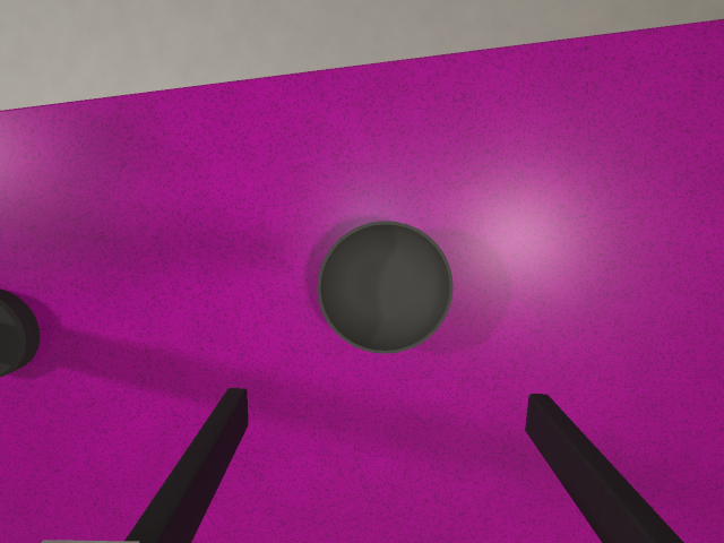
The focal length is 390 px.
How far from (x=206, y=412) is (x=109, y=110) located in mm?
309

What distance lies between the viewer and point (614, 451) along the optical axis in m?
0.414

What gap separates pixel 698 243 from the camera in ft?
1.232

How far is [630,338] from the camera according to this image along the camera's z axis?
0.393 m

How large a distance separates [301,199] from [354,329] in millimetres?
134

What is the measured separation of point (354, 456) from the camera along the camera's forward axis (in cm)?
41.8

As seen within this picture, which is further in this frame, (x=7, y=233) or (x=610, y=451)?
(x=610, y=451)

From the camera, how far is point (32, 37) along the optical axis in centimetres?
120.1

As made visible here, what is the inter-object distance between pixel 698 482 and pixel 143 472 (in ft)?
1.961

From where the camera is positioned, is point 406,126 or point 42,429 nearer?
point 406,126

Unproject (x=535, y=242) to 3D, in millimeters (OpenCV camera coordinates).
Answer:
(167, -28, 377)

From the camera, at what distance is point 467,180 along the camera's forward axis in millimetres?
368

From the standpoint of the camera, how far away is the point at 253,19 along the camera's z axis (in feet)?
3.890

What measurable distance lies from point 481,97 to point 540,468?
0.383 m

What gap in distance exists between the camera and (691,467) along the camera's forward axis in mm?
416

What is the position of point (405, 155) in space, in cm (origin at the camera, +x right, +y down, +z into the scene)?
(4.1, -10.8, 36.5)

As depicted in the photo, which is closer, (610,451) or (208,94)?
(208,94)
